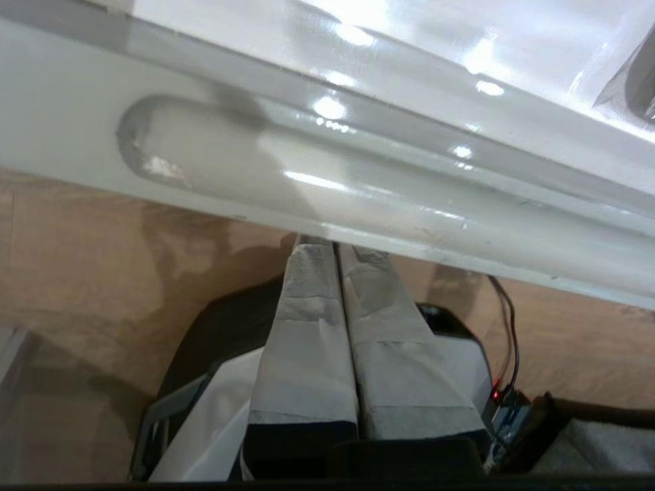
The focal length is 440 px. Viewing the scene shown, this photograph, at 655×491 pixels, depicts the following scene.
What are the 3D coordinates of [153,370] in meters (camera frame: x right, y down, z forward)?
(-0.334, 0.239, 0.812)

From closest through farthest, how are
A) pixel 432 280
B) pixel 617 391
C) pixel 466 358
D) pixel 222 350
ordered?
pixel 222 350, pixel 466 358, pixel 432 280, pixel 617 391

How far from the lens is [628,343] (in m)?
1.154

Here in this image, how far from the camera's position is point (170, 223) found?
0.695 m

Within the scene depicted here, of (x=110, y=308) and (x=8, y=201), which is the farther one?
(x=110, y=308)

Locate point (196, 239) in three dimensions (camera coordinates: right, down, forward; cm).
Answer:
(-21.9, -1.0, 72.0)

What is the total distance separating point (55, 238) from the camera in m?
0.654

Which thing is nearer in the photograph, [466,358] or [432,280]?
[466,358]

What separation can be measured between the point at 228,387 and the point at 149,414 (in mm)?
119

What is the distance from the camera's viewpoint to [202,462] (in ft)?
1.988

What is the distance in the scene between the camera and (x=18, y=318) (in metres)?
0.693

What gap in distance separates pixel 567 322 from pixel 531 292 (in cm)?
16.4

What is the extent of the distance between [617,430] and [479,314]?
45.6 centimetres

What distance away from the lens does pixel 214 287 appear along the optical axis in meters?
0.768

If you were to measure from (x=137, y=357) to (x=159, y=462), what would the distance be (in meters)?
0.238

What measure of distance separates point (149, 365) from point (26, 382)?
8.32 inches

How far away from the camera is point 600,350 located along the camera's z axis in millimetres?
1136

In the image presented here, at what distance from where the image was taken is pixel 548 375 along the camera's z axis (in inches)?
44.50

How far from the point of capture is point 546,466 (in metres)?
1.067

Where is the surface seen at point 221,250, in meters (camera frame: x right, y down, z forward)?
(-0.183, 0.009, 0.741)

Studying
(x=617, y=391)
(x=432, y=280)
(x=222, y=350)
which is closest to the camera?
(x=222, y=350)

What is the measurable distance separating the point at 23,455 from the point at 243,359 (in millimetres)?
617
